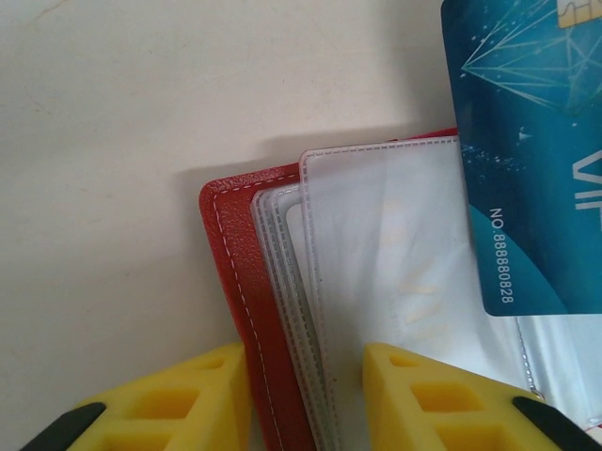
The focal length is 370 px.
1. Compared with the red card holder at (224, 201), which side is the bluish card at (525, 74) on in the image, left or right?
right
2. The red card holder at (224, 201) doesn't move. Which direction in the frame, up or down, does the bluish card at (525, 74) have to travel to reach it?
down
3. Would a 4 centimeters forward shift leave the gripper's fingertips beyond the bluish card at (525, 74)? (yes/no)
yes
